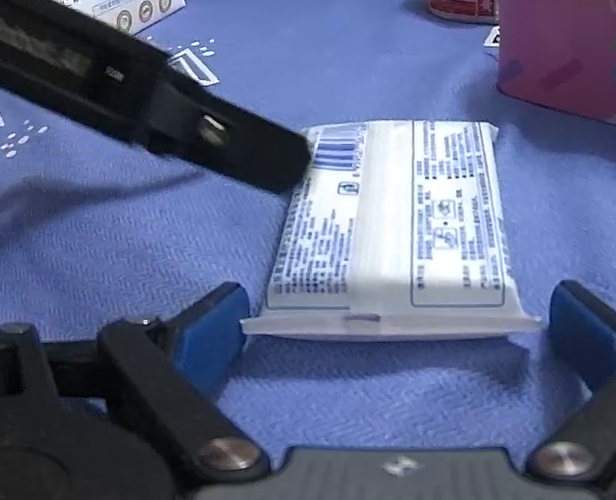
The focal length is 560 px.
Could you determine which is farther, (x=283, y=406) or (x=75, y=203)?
(x=75, y=203)

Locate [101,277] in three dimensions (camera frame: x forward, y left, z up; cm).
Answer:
(18.8, 7.1, -1.1)

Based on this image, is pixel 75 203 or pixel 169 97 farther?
pixel 75 203

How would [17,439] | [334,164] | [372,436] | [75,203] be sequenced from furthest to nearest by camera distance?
[75,203]
[334,164]
[372,436]
[17,439]

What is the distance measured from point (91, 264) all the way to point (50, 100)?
0.324 feet

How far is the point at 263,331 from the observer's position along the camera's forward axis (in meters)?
0.142

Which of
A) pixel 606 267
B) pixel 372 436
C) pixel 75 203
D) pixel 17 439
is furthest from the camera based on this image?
pixel 75 203

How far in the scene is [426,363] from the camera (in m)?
0.139

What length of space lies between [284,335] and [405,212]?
0.049 metres

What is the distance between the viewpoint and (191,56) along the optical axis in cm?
35.2

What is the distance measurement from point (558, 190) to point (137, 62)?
0.154 metres

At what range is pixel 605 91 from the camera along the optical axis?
0.713 feet

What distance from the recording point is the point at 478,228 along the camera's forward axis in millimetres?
149

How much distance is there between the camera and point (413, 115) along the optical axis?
0.813 ft

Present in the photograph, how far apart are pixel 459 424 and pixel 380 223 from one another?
0.058 m

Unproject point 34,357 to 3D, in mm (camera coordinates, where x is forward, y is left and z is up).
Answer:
(85, 45, -19)

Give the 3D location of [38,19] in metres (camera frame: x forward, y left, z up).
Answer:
(0.099, 0.056, 0.043)

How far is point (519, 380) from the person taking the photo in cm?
13.5

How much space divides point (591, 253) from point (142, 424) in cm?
14.6

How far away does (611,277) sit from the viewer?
158 millimetres

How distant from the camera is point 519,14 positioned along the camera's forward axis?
8.94 inches

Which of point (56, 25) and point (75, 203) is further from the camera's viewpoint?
point (75, 203)

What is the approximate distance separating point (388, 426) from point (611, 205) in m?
0.118
